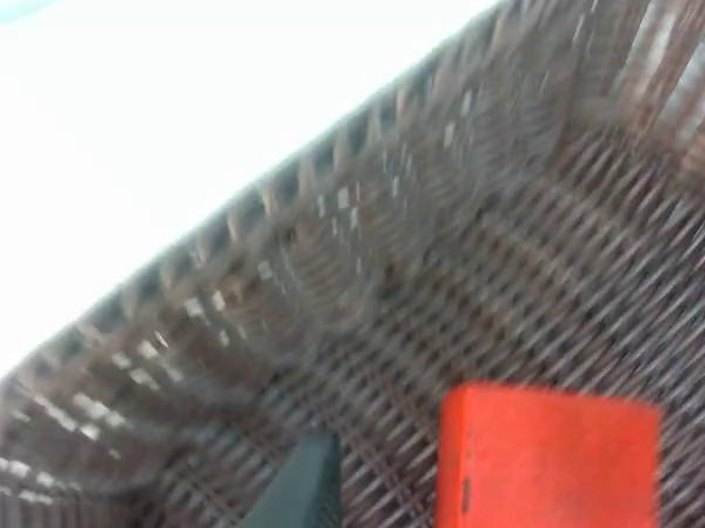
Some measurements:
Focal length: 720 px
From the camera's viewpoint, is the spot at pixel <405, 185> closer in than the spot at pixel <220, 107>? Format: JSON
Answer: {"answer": true}
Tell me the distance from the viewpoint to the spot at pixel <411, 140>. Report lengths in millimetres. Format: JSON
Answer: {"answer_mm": 210}
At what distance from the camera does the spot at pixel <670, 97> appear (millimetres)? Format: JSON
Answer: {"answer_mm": 244}
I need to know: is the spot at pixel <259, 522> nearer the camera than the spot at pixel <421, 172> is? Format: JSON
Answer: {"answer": true}
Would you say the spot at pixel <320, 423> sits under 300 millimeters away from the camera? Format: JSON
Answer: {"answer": true}
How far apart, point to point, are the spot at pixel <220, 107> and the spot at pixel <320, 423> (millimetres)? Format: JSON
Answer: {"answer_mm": 127}
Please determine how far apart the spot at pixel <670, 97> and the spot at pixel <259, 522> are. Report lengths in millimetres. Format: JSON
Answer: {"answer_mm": 216}
